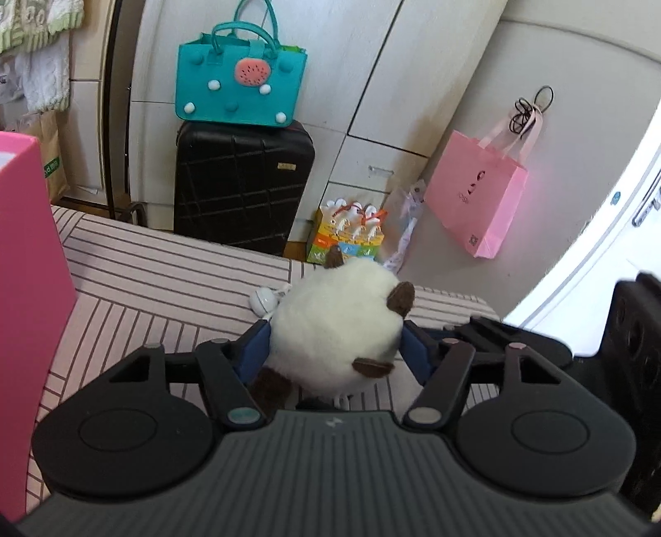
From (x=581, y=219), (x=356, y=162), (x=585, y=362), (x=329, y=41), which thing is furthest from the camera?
(x=356, y=162)

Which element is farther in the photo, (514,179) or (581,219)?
(514,179)

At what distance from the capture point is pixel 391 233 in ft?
3.724

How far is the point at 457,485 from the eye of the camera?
36mm

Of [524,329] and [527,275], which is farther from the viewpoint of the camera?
[527,275]

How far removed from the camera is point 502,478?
3.5 centimetres

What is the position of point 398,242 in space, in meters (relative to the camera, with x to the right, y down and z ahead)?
(0.239, -0.045, 1.106)

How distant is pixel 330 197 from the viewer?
1118mm

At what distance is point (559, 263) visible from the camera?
0.552 metres

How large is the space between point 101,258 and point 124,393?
0.168 m

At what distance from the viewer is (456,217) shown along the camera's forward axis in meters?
0.798

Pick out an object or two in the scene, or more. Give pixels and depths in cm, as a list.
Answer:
- white plush toy [335,326]: 13.9 cm

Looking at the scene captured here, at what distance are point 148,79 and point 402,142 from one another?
2.782 feet

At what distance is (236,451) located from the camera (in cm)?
4.5

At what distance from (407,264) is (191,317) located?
1040 mm

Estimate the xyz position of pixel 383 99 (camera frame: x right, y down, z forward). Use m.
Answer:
(0.159, -0.488, 0.878)

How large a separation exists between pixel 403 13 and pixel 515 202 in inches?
24.47

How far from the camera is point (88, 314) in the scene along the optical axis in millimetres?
144
